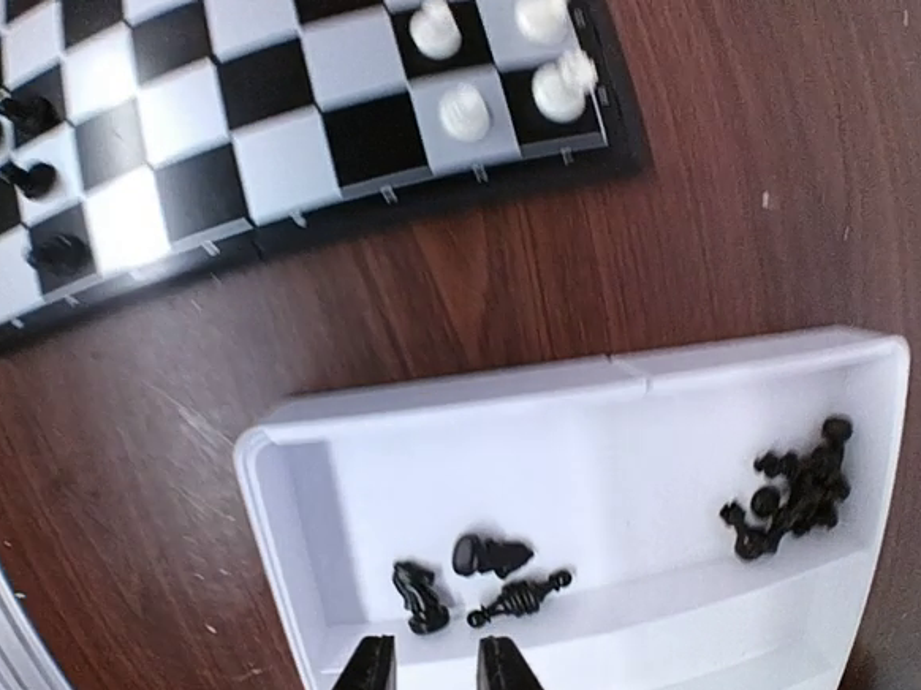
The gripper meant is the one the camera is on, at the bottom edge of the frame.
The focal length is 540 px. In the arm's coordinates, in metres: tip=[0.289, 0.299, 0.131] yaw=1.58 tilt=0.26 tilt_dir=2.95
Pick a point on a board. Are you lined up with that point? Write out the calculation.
Board: at (231, 130)
Spot straight below the gripper: (419, 470)
Gap right in the image ≈ -0.063 m
Gap up in the image ≈ 0.129 m
Image right, in the arm's axes = (cos(yaw), sin(yaw)) = (cos(1.58), sin(1.58)) = (-0.009, 1.000)
Image up, in the arm's axes = (-sin(yaw), cos(yaw)) = (-1.000, -0.009)
Move = gap right × image right + gap up × image up = -0.063 × (-0.009, 1.000) + 0.129 × (-1.000, -0.009) = (-0.128, -0.064) m
Goal = tip + move = (0.289, 0.299) + (-0.128, -0.064) = (0.161, 0.235) m
Distance to move = √((-0.128)² + (-0.064)²) = 0.143 m
Lined up (within 0.02 m)? 0.143 ≥ 0.02, so no
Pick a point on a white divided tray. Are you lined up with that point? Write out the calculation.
White divided tray: at (678, 649)
Spot straight below the gripper: (419, 470)
Gap right in the image ≈ 0.130 m
Gap up in the image ≈ -0.110 m
Image right, in the arm's axes = (cos(yaw), sin(yaw)) = (cos(1.58), sin(1.58)) = (-0.009, 1.000)
Image up, in the arm's axes = (-sin(yaw), cos(yaw)) = (-1.000, -0.009)
Move = gap right × image right + gap up × image up = 0.130 × (-0.009, 1.000) + (-0.110) × (-1.000, -0.009) = (0.109, 0.131) m
Goal = tip + move = (0.289, 0.299) + (0.109, 0.131) = (0.398, 0.430) m
Distance to move = √(0.109² + 0.131²) = 0.170 m
Lined up (within 0.02 m)? 0.170 ≥ 0.02, so no
